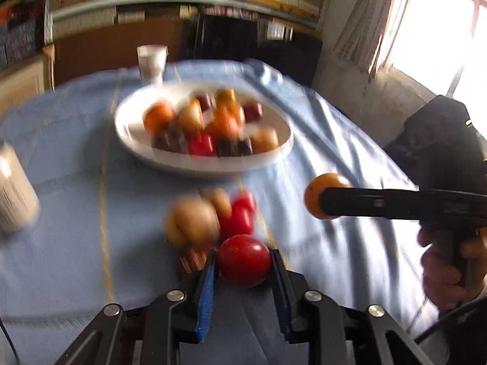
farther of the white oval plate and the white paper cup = white paper cup
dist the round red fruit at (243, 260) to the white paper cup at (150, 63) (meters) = 0.479
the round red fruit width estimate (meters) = 0.029
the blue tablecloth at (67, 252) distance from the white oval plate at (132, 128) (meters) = 0.184
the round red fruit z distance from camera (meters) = 0.106
